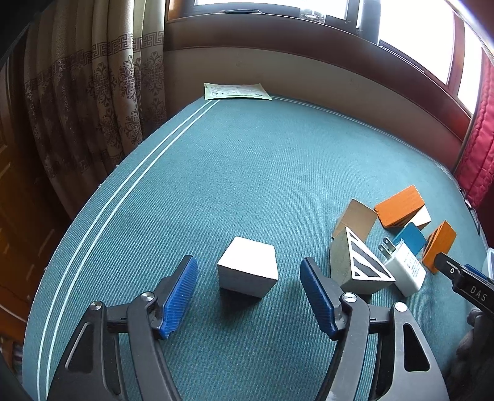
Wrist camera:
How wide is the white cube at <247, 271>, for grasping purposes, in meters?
About 0.032 meters across.
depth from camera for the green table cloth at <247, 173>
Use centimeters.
About 19.4 centimeters.
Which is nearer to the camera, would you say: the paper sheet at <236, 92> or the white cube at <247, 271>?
The closer one is the white cube.
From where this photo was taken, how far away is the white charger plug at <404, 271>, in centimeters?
It's about 11.0 centimeters away.
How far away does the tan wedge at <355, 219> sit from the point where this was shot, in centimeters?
Depth: 14.4 centimeters.
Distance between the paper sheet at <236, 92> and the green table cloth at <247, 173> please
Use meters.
0.282 meters or so.
